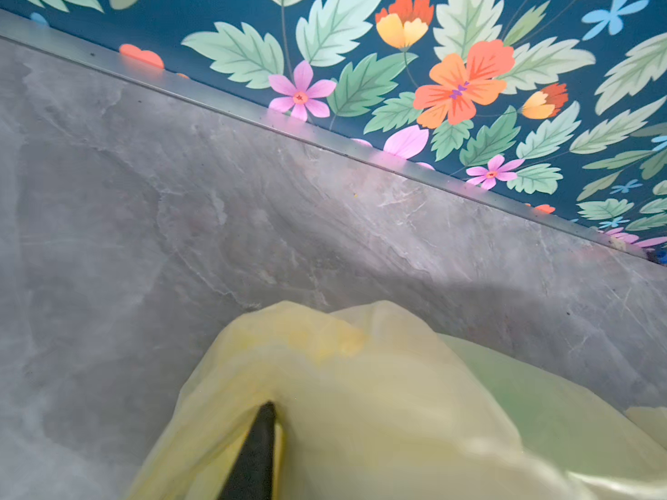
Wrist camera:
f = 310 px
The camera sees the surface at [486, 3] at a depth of 21.7 cm.
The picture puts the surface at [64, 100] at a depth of 18.2 cm.
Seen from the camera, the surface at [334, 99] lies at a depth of 27.9 cm.
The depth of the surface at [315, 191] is 25.8 cm.
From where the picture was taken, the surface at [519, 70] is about 26.4 cm away.
